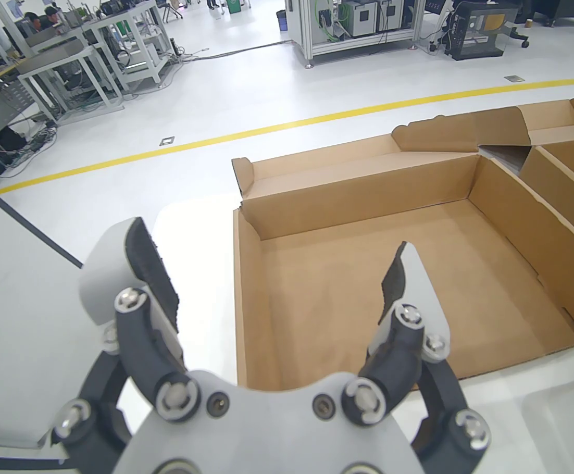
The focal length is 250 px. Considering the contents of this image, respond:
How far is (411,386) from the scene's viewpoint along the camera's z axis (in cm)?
6.7

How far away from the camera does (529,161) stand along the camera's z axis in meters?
0.315

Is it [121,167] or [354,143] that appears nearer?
[354,143]

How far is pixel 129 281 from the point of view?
0.260 feet

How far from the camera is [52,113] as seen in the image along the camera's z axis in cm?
285.4

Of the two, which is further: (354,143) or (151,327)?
(354,143)

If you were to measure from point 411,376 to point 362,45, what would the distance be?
10.853ft

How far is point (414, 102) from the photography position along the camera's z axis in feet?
6.381

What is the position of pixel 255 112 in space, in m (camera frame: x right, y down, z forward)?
(-0.282, -1.125, 2.193)

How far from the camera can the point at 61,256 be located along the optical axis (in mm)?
459

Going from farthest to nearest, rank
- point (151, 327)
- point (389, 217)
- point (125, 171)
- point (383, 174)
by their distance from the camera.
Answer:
point (125, 171), point (389, 217), point (383, 174), point (151, 327)

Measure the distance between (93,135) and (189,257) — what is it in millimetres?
3004

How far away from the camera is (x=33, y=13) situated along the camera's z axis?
275.6 centimetres

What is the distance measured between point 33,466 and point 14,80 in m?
4.154

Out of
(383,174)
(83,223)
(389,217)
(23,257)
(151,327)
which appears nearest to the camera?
(151,327)

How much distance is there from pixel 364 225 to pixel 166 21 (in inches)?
280.76

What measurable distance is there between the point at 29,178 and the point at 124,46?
7.363 ft

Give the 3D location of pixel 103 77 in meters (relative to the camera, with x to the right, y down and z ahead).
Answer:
(-2.331, -2.033, 2.855)

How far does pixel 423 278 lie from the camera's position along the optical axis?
0.098 m

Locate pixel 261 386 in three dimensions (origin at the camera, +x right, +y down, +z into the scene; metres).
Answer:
(-0.020, 0.117, 0.194)

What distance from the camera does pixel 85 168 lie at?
1966 mm

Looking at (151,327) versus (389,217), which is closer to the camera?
(151,327)

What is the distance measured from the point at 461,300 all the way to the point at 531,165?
0.690 ft
